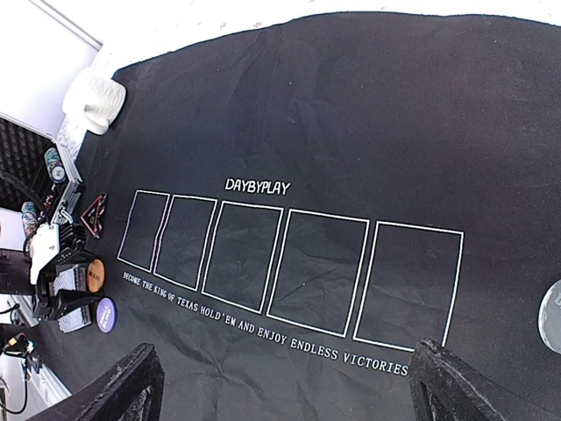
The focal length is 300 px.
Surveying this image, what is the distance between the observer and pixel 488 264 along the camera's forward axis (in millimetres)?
184

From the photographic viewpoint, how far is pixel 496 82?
21.0 centimetres

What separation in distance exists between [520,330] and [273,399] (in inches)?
8.20

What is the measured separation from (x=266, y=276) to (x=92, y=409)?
0.207 metres

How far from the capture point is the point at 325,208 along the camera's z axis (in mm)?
252

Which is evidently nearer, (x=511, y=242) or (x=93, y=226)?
(x=511, y=242)

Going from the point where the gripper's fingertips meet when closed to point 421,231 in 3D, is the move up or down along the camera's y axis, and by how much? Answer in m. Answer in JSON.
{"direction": "up", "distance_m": 0.035}

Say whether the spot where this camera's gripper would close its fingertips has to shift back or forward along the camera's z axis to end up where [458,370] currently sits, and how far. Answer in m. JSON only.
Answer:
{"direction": "back", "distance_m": 0.027}

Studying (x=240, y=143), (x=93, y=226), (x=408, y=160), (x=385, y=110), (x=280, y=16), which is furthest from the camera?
(x=93, y=226)

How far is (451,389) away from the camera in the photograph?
0.067m

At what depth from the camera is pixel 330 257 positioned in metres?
0.239

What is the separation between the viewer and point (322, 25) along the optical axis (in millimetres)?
312

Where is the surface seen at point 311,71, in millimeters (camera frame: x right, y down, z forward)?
(32, -148, 298)

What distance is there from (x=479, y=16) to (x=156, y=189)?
1.429ft

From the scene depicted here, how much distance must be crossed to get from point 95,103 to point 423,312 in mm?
534

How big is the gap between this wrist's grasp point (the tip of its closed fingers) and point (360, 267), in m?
0.146

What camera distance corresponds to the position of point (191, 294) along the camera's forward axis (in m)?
0.286

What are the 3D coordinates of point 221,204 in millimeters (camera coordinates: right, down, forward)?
(-62, -4, 300)

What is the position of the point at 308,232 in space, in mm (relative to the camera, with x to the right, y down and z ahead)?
(23, 20, 252)

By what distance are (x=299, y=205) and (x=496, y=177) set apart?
172mm

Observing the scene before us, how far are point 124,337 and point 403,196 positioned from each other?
0.348 metres

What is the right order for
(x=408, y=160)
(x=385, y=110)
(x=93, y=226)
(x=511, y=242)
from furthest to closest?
(x=93, y=226), (x=385, y=110), (x=408, y=160), (x=511, y=242)

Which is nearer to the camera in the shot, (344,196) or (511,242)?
(511,242)

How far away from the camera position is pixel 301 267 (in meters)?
0.246

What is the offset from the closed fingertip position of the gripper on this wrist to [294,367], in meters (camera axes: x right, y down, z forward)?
(0.009, 0.079, 0.130)

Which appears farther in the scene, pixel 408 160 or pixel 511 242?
pixel 408 160

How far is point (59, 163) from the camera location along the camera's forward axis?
1.545 ft
